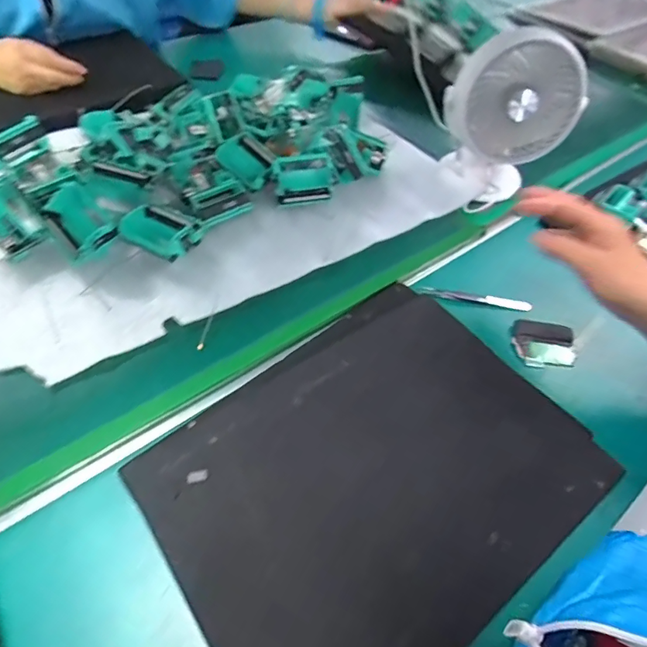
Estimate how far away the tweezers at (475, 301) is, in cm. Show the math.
Edges: (417, 289), (531, 308)
True span across the line of sight ≈ 13.5 cm
Apparent span = √((531 - 417)² + (308 - 289)²) = 116 px
Focal length ≈ 450 px
Distance from the camera = focal length · true span / apparent span = 450 · 13.5 / 116 = 52.4 cm
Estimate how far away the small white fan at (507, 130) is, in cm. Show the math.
Edges: (554, 31), (466, 211)
True span across the line of sight ≈ 25.7 cm
Apparent span = √((554 - 466)² + (211 - 31)²) = 200 px
Distance from the camera = focal length · true span / apparent span = 450 · 25.7 / 200 = 57.8 cm
